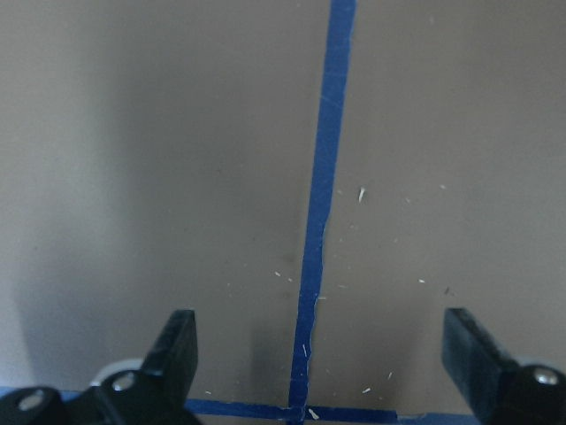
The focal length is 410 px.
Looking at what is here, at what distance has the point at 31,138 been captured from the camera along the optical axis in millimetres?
177

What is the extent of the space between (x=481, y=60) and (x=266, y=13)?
8.7 cm

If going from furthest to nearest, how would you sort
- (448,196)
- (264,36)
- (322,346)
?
1. (322,346)
2. (448,196)
3. (264,36)

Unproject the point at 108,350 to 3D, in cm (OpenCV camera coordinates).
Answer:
(-9.3, 7.1, 21.2)

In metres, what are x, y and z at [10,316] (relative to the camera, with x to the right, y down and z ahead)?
(-0.140, 0.053, 0.206)

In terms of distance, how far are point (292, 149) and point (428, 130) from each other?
0.058 meters

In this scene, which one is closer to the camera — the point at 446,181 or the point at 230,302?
the point at 446,181

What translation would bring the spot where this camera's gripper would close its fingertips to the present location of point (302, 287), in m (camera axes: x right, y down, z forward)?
(-0.006, -0.002, 0.040)

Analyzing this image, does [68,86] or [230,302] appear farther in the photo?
[230,302]

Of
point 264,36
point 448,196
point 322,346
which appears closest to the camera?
point 264,36

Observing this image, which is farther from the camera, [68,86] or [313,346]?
[313,346]

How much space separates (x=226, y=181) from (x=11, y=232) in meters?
0.105

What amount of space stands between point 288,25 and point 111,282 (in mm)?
142

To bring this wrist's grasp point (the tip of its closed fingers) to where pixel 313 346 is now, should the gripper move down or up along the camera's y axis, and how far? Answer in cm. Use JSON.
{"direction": "down", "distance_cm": 3.0}

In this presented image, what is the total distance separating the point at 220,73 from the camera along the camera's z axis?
167mm

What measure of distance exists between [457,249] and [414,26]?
99 mm

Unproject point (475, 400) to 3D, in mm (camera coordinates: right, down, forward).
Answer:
(53, 54, 117)

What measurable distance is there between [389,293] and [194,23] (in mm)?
147

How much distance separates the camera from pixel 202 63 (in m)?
0.166

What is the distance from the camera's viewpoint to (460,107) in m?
0.171

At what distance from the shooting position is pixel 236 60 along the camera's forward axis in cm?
16.6

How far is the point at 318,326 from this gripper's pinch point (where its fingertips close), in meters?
0.051

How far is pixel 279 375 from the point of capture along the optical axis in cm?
21.7

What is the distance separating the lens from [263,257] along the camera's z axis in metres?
0.194

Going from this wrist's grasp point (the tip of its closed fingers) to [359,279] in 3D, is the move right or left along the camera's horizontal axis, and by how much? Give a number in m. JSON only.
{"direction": "right", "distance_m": 0.022}

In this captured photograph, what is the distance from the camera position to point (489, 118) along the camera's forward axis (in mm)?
172

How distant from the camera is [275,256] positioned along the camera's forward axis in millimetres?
194
